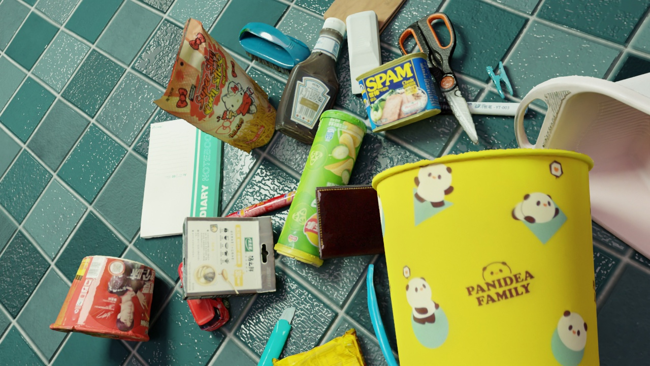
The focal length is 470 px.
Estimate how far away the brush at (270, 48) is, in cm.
76.4
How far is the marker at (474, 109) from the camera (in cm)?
64.6
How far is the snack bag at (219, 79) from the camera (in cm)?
68.6
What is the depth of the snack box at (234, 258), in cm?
67.8
